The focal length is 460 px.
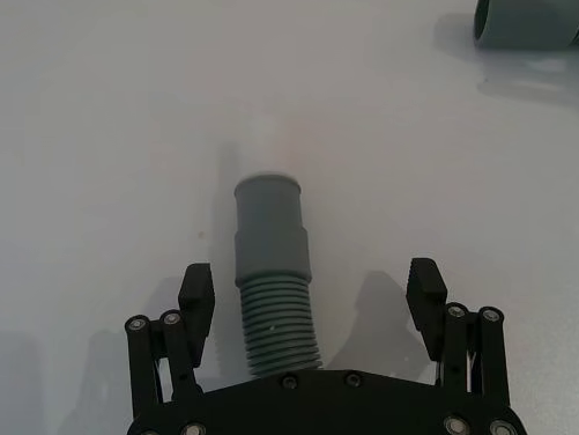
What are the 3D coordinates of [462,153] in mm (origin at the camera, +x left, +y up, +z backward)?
(-80, 30, -209)

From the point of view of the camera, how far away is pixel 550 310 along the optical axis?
0.177 meters

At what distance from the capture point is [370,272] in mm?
187

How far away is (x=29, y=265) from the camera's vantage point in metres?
0.194

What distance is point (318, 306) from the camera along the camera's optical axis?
182 mm

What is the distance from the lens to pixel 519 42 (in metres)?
0.223

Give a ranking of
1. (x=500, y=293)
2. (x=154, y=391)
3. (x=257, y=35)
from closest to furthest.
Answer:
(x=154, y=391)
(x=500, y=293)
(x=257, y=35)

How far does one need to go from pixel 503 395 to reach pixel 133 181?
17.0 cm

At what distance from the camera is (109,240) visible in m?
0.198

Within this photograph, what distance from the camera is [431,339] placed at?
146 mm

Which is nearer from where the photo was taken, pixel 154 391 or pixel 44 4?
pixel 154 391

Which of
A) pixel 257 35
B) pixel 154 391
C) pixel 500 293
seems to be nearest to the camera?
pixel 154 391

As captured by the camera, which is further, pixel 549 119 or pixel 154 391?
pixel 549 119

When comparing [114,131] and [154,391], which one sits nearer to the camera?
[154,391]

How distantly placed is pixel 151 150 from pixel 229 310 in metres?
0.087

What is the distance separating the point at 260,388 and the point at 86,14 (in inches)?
9.50

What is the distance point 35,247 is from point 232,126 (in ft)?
0.338

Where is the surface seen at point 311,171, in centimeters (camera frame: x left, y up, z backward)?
(-1.0, 2.1, -20.8)

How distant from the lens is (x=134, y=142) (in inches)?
8.64

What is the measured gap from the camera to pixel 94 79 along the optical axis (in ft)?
0.779

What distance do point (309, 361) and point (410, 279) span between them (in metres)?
0.048

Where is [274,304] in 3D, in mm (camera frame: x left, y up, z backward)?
(5, -30, -156)

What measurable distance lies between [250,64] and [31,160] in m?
0.117
